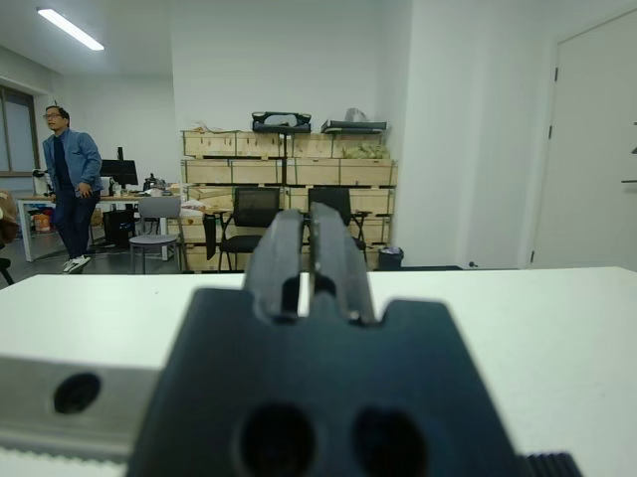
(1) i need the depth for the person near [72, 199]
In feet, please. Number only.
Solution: 9.1
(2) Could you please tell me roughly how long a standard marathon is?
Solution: About 42.2 kilometres.
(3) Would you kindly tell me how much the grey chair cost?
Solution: I can't tell from the photo.
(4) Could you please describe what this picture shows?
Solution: A dark gripper extends over a white tabletop, with stacked wooden crates, chairs and a man in a blue jacket in the room behind it.
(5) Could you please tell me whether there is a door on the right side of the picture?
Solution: Yes, there is a white door on the right.
